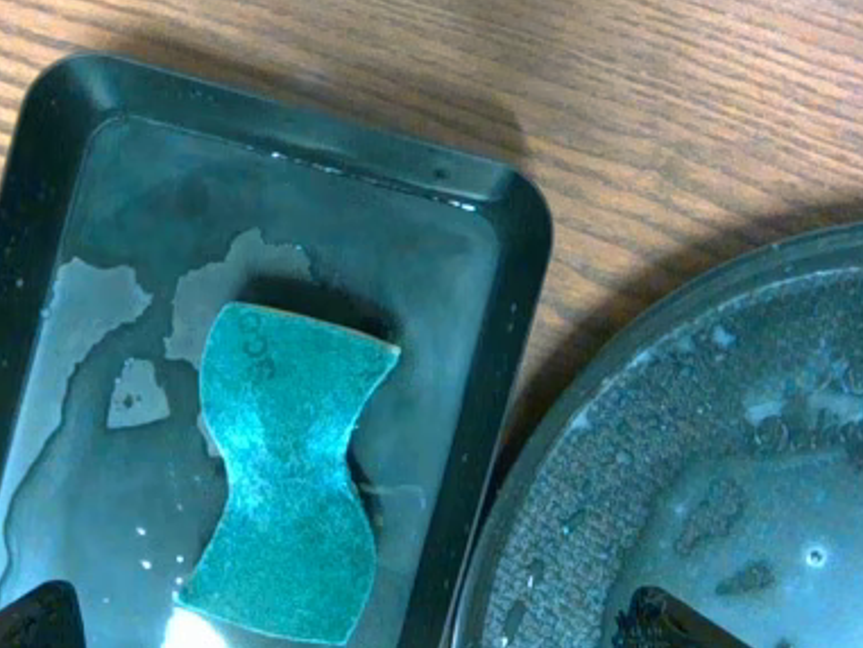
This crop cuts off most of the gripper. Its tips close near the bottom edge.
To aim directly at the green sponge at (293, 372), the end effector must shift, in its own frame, down.
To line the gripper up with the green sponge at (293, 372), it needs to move 2.0 centimetres to the left.
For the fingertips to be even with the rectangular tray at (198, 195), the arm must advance 21.8 centimetres.
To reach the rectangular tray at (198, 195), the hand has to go left.
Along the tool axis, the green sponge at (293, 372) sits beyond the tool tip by 16.2 centimetres.
